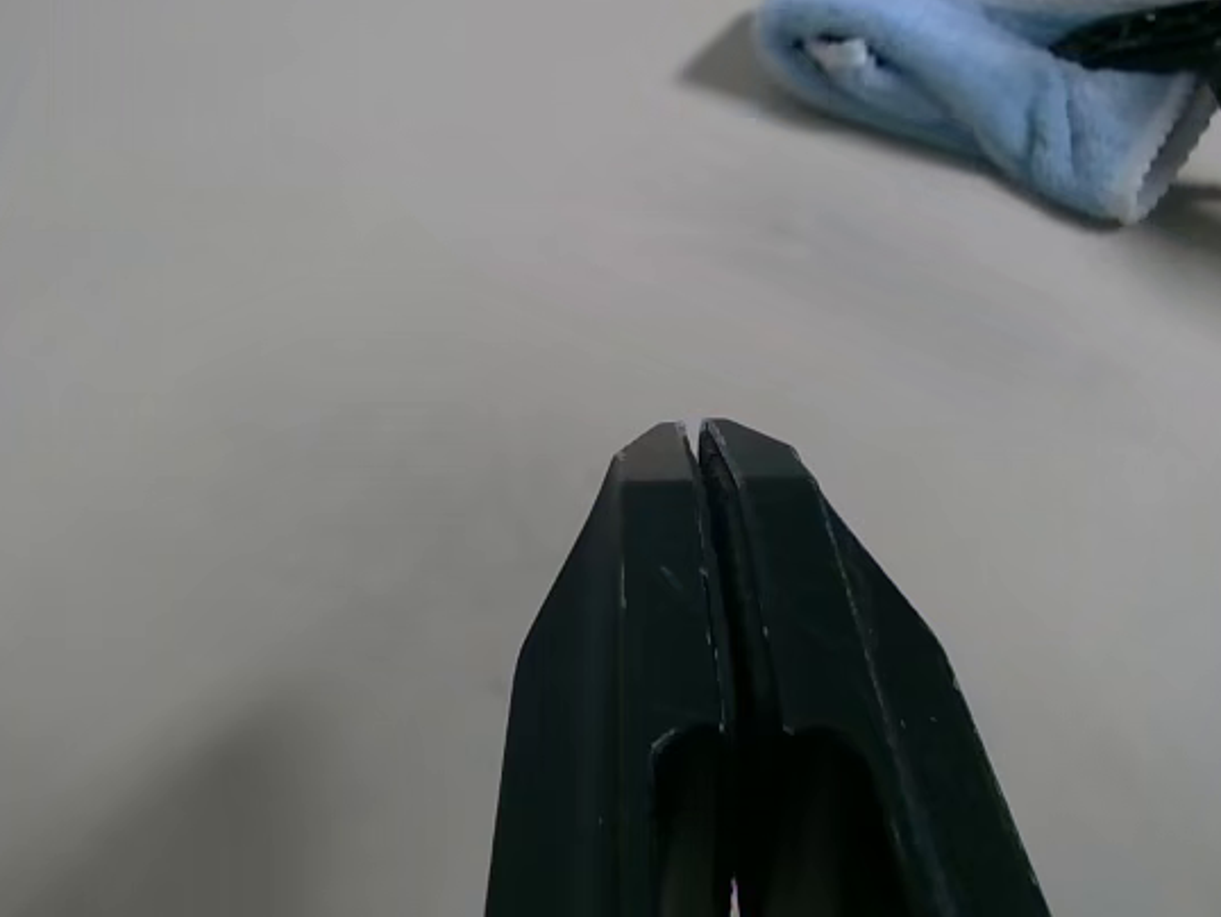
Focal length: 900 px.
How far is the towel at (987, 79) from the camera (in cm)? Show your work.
Actual size ≈ 16.2 cm
Edge pixels: (759, 48), (1213, 111)
Apparent size = sqrt((1213 - 759)^2 + (111 - 48)^2) = 458 px
Depth = focal length * actual size / apparent size = 900 * 16.2 / 458 = 31.8 cm
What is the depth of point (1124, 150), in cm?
30.6
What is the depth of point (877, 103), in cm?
33.1
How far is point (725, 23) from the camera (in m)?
0.410
